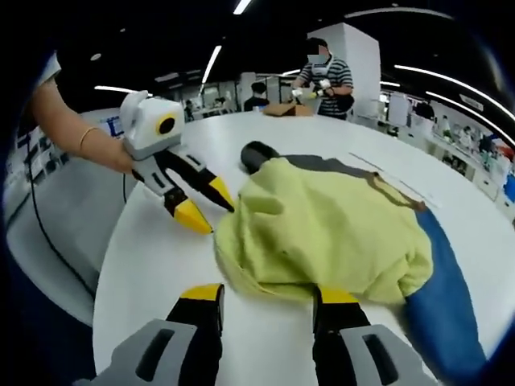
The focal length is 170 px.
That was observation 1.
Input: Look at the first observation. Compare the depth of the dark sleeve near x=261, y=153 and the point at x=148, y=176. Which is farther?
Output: the dark sleeve near x=261, y=153
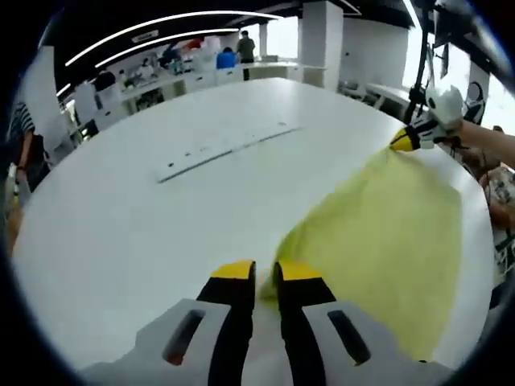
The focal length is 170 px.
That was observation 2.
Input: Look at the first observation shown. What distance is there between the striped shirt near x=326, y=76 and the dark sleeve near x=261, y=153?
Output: ~1327 millimeters
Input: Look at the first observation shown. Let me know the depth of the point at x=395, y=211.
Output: ~200 millimeters
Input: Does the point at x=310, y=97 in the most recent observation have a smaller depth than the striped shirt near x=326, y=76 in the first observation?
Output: yes
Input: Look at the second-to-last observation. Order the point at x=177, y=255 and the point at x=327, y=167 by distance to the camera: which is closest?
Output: the point at x=177, y=255
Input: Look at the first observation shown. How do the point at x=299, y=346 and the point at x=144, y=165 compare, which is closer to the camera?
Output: the point at x=299, y=346
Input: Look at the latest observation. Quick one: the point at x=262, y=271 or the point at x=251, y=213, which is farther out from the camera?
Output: the point at x=251, y=213
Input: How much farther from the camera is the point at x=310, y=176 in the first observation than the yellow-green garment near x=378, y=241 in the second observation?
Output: 127 millimeters
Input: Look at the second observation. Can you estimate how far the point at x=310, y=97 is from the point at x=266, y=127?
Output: ~325 millimeters
